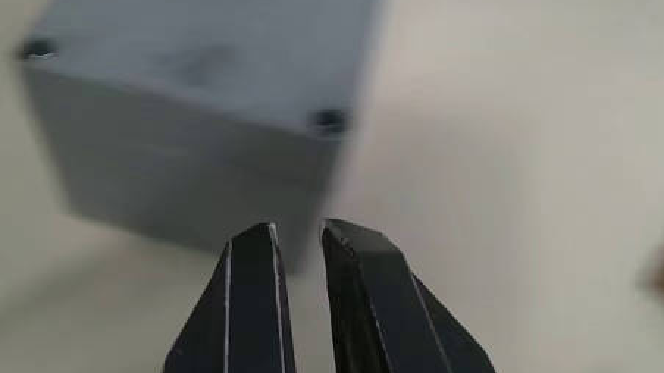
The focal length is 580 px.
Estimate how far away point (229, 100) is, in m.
0.108
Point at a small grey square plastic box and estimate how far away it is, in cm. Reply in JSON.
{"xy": [191, 66], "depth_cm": 11.2}
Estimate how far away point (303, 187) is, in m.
0.119
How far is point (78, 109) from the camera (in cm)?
11.8
